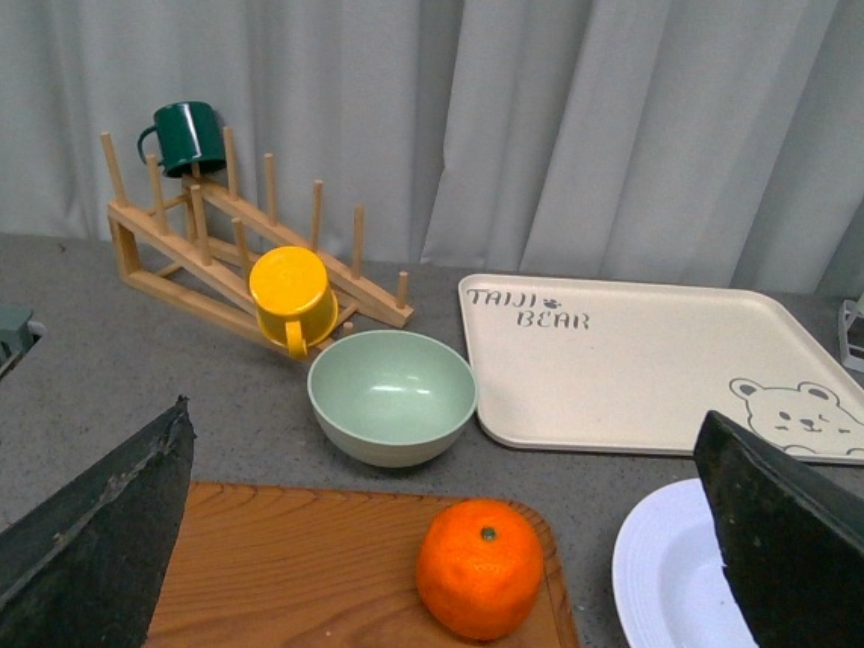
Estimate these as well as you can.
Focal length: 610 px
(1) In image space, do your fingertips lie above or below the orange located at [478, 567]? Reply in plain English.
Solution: The fingertips appear above the orange located at [478, 567] in the picture.
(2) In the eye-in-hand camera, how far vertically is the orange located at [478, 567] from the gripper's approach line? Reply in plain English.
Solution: Offset is 21.4 centimetres down.
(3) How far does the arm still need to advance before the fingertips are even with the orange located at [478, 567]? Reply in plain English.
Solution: Still 13.7 centimetres.
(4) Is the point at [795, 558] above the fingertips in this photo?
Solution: No.
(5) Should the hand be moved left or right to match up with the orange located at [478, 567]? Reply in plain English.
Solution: Right!
